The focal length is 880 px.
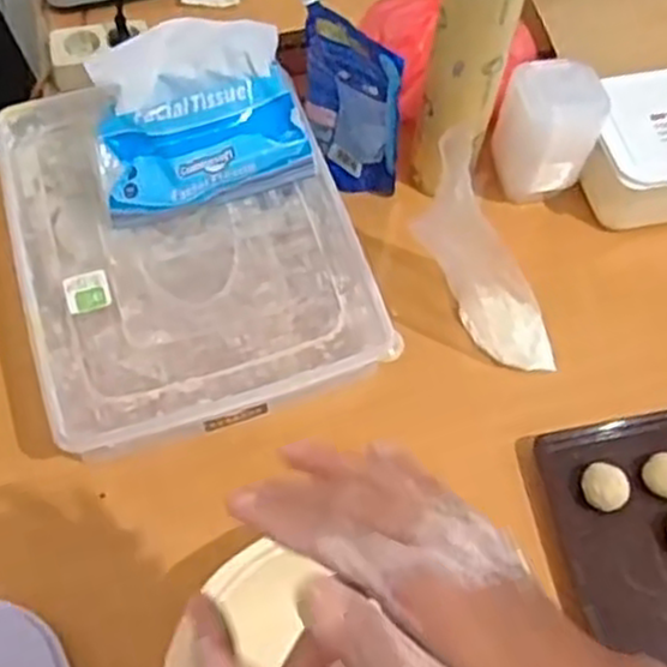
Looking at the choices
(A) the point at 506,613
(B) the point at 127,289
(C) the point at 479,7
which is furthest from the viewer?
(B) the point at 127,289

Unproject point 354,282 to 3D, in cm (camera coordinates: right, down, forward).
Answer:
(1.8, -4.4, 74.9)

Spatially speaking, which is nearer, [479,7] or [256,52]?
[479,7]

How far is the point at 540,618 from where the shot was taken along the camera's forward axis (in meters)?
0.344

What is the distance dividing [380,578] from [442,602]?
0.023 metres

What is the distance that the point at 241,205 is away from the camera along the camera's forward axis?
0.780 m

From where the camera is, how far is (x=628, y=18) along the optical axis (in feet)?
3.247

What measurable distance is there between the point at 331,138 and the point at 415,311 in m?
0.188

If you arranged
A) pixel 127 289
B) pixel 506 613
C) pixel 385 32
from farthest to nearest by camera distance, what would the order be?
pixel 385 32 → pixel 127 289 → pixel 506 613

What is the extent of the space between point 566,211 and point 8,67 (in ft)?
3.364

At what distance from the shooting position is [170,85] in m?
0.732

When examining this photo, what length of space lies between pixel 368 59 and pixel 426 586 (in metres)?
0.510

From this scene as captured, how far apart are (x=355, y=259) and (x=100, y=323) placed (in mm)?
220

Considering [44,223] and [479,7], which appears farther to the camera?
[44,223]

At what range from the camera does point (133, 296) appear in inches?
29.16

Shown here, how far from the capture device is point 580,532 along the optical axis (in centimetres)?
72.6

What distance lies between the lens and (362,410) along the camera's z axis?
79.1cm

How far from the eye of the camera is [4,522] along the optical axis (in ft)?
2.375

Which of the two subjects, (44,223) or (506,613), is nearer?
(506,613)

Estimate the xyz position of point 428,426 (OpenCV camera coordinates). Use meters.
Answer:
(0.085, 0.081, 0.804)

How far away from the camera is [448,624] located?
0.325m

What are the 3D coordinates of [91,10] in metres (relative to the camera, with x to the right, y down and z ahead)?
(-0.273, -0.364, 0.956)

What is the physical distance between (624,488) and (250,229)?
1.240 ft
